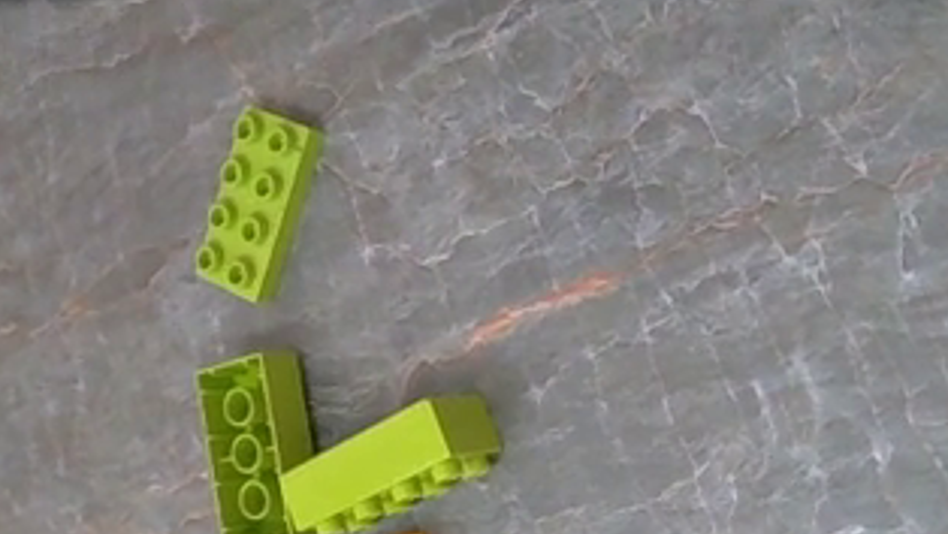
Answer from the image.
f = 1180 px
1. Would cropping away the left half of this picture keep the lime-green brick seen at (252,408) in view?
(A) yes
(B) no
B
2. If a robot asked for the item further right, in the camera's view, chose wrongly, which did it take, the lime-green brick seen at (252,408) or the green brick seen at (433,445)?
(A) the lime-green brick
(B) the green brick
A
